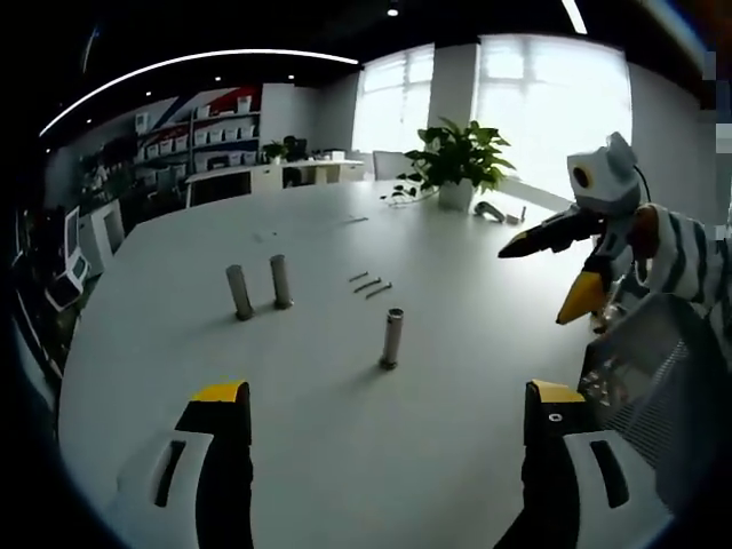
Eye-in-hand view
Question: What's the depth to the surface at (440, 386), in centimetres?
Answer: 21 cm

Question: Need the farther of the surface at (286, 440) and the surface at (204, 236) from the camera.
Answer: The surface at (204, 236)

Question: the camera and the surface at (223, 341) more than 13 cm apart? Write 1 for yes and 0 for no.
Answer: 1

